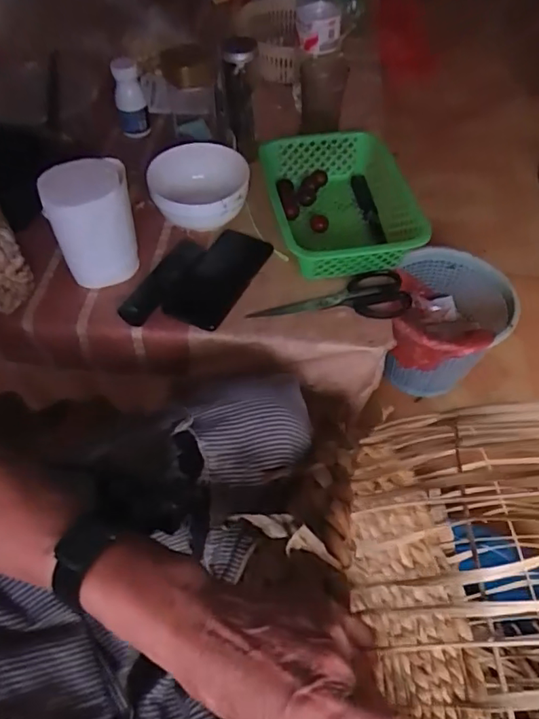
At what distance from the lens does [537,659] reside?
2.445 feet

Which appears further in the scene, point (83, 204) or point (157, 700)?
point (83, 204)

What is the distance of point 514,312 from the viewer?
92.4cm

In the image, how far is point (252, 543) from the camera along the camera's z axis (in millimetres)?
486

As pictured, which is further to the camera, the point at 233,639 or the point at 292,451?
the point at 292,451

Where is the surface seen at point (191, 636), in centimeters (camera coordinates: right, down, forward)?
(-4.6, 16.3, 31.6)

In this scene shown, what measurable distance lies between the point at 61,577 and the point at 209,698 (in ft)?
0.38

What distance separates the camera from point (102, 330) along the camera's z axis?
2.128 ft

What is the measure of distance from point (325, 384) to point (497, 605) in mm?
425

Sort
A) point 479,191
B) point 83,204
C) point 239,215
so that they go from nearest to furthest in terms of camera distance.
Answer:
point 83,204 < point 239,215 < point 479,191

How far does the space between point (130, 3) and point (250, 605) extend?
108.2 cm

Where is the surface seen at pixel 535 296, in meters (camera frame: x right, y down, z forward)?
(0.636, -0.150, 1.282)

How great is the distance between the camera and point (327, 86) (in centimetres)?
79.3

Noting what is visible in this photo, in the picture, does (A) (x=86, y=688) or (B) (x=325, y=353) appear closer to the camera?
(A) (x=86, y=688)

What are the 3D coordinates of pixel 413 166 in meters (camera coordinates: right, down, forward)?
(0.399, -0.534, 1.482)

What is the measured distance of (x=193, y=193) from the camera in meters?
0.76

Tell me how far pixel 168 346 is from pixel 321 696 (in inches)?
17.56

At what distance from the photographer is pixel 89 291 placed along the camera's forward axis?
67.4 centimetres

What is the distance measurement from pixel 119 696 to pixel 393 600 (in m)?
0.48

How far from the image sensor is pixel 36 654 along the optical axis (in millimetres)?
395

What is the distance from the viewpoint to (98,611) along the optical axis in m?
0.33

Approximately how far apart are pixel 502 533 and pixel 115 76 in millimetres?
881

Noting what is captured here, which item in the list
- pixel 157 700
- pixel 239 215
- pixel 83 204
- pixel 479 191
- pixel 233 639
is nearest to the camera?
pixel 233 639
